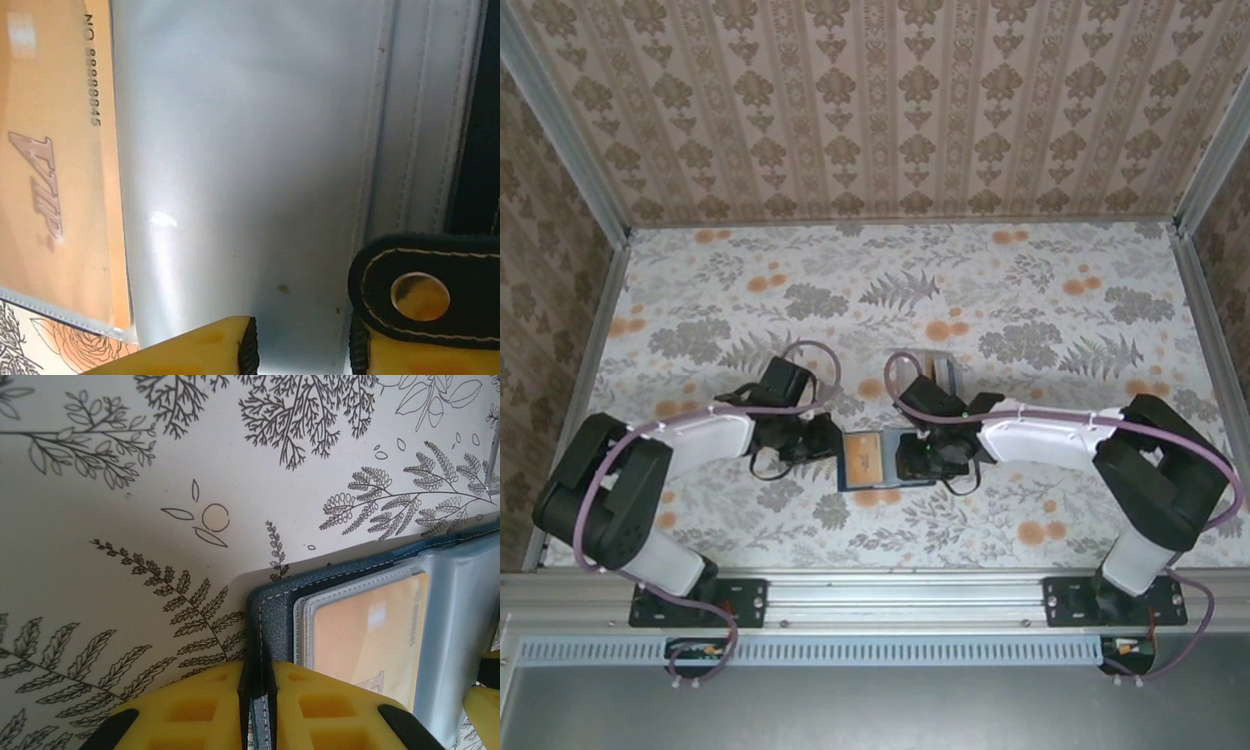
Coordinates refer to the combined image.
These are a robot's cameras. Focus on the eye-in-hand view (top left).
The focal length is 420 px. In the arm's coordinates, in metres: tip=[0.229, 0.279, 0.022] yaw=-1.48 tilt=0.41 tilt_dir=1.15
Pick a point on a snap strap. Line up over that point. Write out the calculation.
Snap strap: at (485, 281)
Spot straight below the gripper: (303, 333)
Error right in the picture ≈ 0.034 m
Error up in the picture ≈ 0.026 m
Picture right, in the arm's axes = (cos(yaw), sin(yaw)) = (cos(-1.48), sin(-1.48)) = (0.091, -0.996)
Picture up, in the arm's axes = (-sin(yaw), cos(yaw)) = (0.996, 0.091)
Move = error right × picture right + error up × picture up = 0.034 × (0.091, -0.996) + 0.026 × (0.996, 0.091) = (0.029, -0.031) m
Target = tip + move = (0.229, 0.279) + (0.029, -0.031) = (0.258, 0.248) m
Length of the move = √(0.029² + (-0.031)²) = 0.042 m
Lined up to begin with (within 0.02 m)? 0.042 ≥ 0.02, so no
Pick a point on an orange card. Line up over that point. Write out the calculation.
Orange card: at (41, 155)
Spot straight below the gripper: (303, 333)
Error right in the picture ≈ -0.071 m
Error up in the picture ≈ 0.038 m
Picture right, in the arm's axes = (cos(yaw), sin(yaw)) = (cos(-1.48), sin(-1.48)) = (0.091, -0.996)
Picture up, in the arm's axes = (-sin(yaw), cos(yaw)) = (0.996, 0.091)
Move = error right × picture right + error up × picture up = -0.071 × (0.091, -0.996) + 0.038 × (0.996, 0.091) = (0.031, 0.074) m
Target = tip + move = (0.229, 0.279) + (0.031, 0.074) = (0.260, 0.353) m
Length of the move = √(0.031² + 0.074²) = 0.080 m
Lined up to begin with (within 0.02 m)? 0.080 ≥ 0.02, so no
